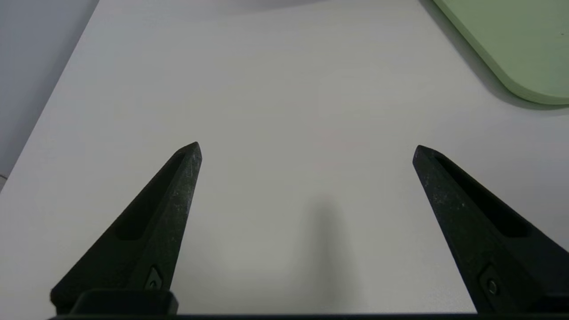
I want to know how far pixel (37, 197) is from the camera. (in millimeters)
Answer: 227mm, roughly.
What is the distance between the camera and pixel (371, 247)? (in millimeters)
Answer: Roughly 175mm.
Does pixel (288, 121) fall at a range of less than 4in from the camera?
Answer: no
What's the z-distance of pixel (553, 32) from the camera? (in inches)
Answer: Looks like 10.3in.
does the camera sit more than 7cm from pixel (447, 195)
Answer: yes
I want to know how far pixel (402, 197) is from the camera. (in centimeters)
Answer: That's 19.1cm.
